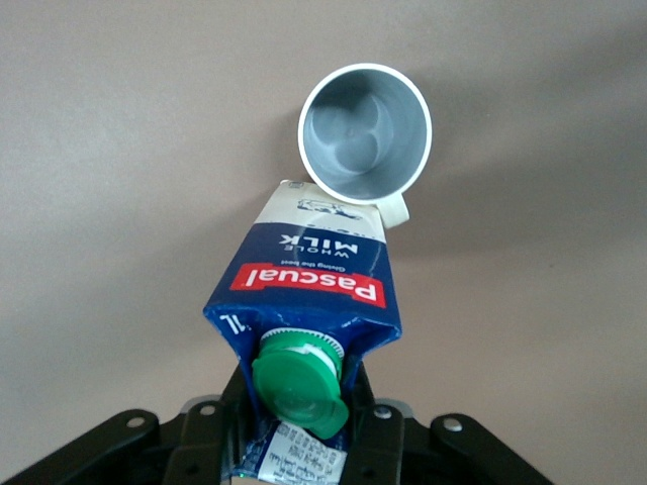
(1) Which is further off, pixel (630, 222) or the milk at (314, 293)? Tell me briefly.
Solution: Between pixel (630, 222) and the milk at (314, 293), the object deeper in the scene is pixel (630, 222).
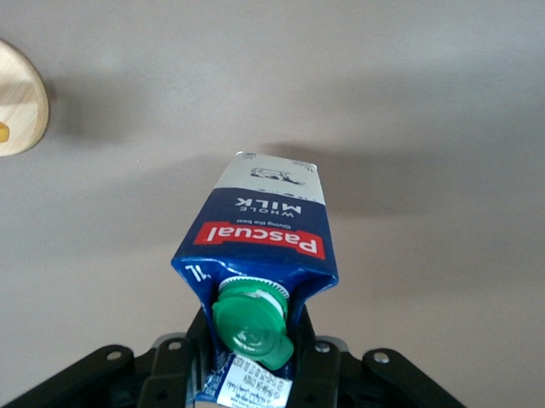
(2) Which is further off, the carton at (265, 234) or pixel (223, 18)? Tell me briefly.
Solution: Between the carton at (265, 234) and pixel (223, 18), the object deeper in the scene is pixel (223, 18).
